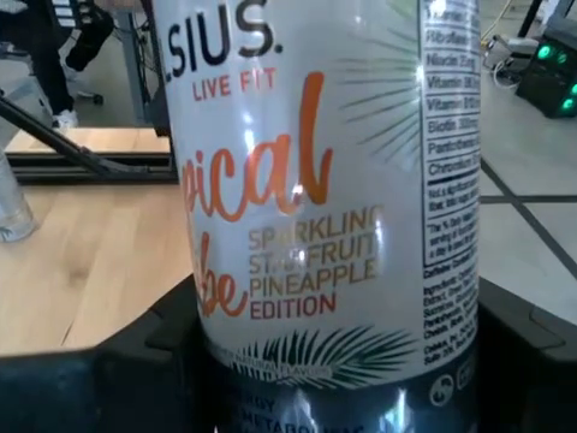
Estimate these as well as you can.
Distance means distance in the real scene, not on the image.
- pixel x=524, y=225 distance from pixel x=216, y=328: 2340 mm
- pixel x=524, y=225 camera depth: 2046 mm
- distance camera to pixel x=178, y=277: 531 mm
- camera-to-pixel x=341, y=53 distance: 57 mm
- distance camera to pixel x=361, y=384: 65 mm
